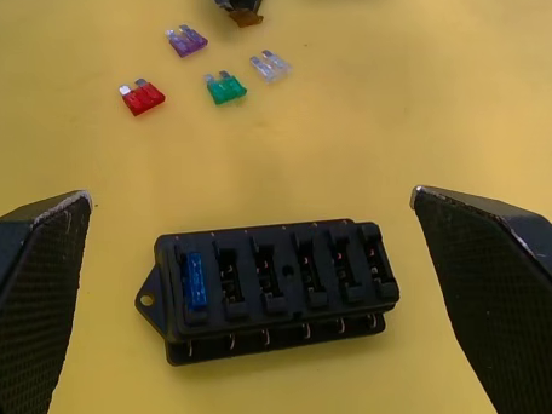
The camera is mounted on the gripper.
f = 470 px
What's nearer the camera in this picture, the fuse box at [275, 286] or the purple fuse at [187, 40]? The fuse box
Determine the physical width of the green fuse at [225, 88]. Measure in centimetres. 1.8 centimetres
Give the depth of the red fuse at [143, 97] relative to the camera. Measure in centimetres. 23.5 centimetres
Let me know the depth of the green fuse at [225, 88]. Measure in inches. 9.8 inches
